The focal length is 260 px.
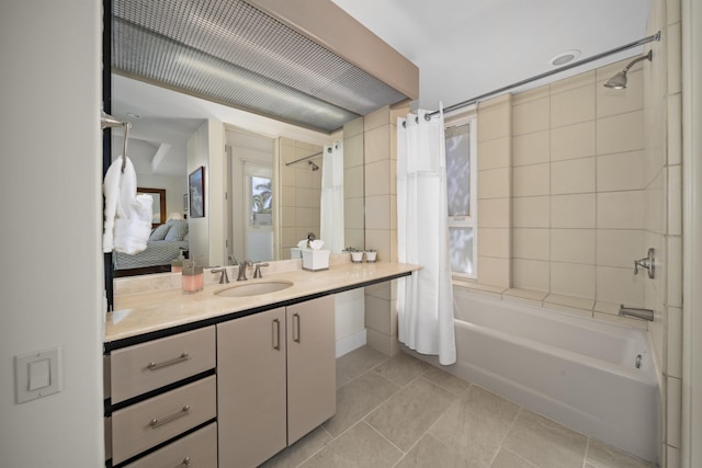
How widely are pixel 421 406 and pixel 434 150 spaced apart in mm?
1865

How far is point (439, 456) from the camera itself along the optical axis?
132 cm

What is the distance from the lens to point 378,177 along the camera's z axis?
2324 millimetres

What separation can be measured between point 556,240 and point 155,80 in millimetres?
3083

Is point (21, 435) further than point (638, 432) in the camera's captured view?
No

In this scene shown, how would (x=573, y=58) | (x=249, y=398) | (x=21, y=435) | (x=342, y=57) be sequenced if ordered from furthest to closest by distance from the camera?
(x=573, y=58) > (x=342, y=57) > (x=249, y=398) > (x=21, y=435)

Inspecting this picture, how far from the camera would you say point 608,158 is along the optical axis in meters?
1.97

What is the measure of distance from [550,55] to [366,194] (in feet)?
5.40

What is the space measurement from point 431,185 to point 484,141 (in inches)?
35.0

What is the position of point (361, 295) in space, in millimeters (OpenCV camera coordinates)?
(101, 597, 2500)

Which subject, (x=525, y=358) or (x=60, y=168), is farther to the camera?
(x=525, y=358)

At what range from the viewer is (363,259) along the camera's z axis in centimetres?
233

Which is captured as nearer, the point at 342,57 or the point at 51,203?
the point at 51,203

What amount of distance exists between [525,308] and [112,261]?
277 centimetres

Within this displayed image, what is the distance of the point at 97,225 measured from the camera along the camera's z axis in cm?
67

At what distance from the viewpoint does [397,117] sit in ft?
7.41

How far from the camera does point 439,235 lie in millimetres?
2072

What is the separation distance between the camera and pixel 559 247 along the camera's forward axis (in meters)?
2.20

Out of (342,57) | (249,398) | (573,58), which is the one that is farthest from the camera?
(573,58)

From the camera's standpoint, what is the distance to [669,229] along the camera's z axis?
1.05 m

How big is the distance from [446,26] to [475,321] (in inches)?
92.0

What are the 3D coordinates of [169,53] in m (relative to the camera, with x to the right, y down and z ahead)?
(-0.97, -0.96, 1.37)

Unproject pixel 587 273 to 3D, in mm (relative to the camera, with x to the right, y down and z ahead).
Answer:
(1913, 320, 2082)
